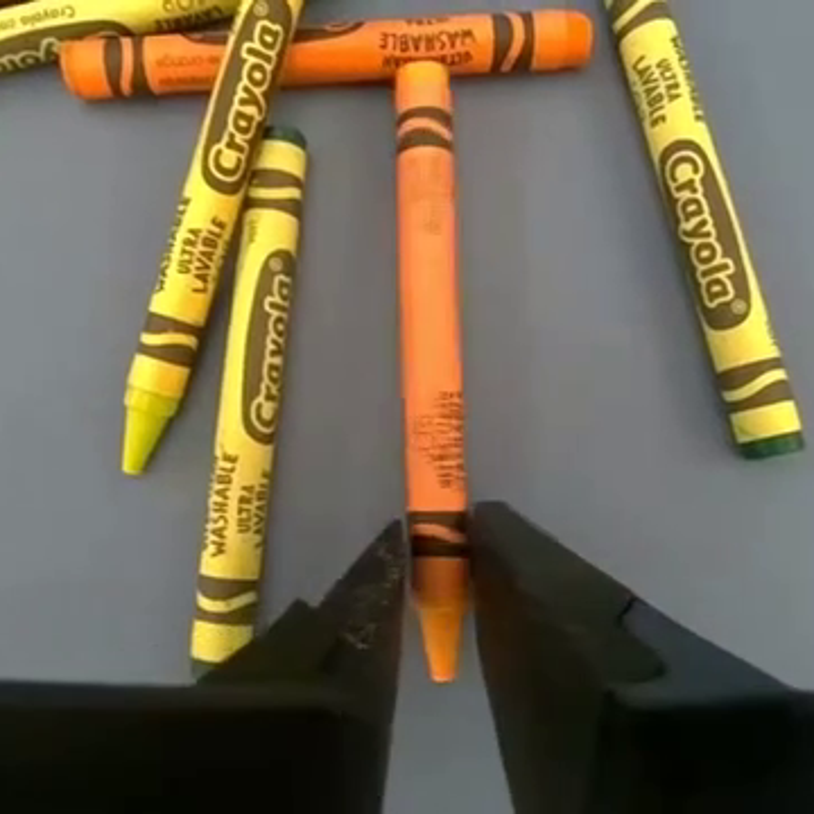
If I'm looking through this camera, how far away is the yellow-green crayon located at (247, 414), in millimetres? 106
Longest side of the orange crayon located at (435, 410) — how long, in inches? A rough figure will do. 4
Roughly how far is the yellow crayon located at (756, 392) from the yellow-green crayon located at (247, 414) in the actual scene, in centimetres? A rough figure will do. 7
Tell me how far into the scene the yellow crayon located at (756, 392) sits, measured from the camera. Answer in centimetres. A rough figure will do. 10
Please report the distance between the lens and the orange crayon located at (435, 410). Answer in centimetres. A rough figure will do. 10
